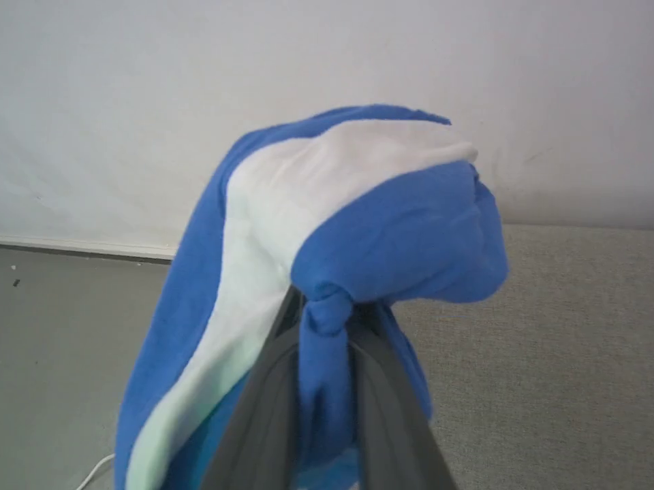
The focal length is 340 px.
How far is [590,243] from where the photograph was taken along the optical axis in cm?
28.8

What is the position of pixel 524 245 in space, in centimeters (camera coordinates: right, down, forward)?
(18.2, 0.0, 29.9)

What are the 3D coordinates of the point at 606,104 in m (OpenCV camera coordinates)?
(0.220, -0.111, 0.244)

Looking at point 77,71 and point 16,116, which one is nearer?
point 77,71

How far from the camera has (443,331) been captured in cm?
27.0

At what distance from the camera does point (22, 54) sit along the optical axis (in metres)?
0.39

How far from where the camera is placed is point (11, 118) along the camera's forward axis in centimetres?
53.2

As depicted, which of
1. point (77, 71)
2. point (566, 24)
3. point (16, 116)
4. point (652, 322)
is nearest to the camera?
point (566, 24)

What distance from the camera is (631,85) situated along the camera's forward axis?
22.5 centimetres

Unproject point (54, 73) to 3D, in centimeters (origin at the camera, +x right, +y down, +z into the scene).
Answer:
(-34.3, -21.6, 41.0)

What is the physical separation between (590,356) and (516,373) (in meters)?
0.06

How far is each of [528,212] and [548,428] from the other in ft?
0.83

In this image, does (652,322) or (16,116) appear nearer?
(652,322)

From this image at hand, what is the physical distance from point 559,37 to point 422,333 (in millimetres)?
240

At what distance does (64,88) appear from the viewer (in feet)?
1.42

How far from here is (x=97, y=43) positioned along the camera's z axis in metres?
0.35

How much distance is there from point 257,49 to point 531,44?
8.88 inches

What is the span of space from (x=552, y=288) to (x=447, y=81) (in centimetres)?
19.5

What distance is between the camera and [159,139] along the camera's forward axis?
0.48m

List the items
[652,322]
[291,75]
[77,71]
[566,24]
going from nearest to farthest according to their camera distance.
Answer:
[566,24], [652,322], [291,75], [77,71]

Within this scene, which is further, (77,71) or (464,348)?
(77,71)

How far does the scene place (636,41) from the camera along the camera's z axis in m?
0.20
